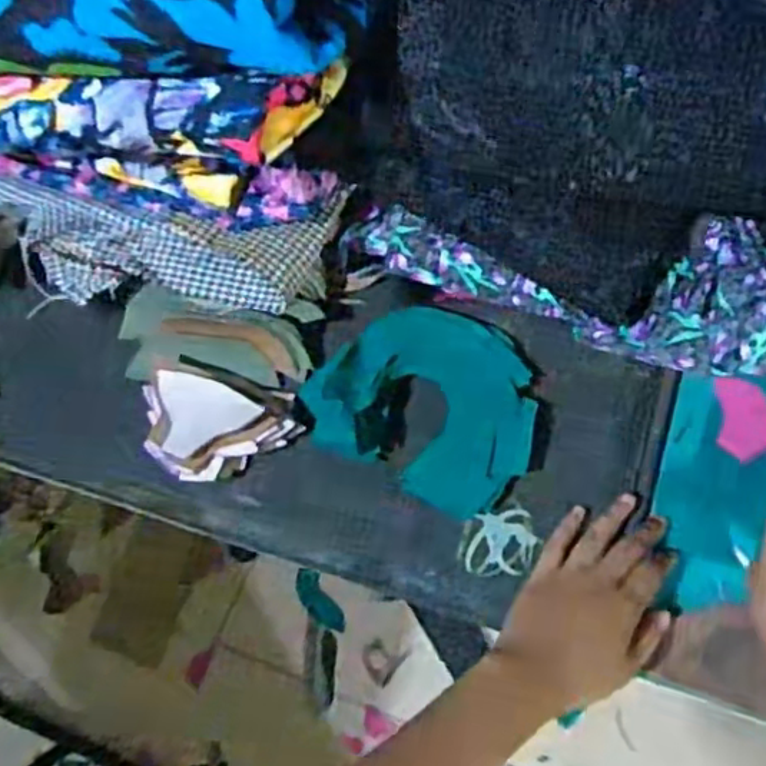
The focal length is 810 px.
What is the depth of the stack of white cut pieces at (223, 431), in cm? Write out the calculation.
Endpoints: (141, 390), (305, 433)
Real size ~ 11.5 cm
Size in pixels = sqrt((305 - 141)**2 + (433 - 390)**2) = 170 px
Distance from the camera = focal length * real size / size in pixels = 810 * 11.5 / 170 = 54.8 cm
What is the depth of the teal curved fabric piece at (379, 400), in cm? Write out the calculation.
Endpoints: (327, 358), (530, 468)
Real size ~ 15.9 cm
Size in pixels = sqrt((530 - 327)**2 + (468 - 358)**2) = 231 px
Distance from the camera = focal length * real size / size in pixels = 810 * 15.9 / 231 = 55.8 cm
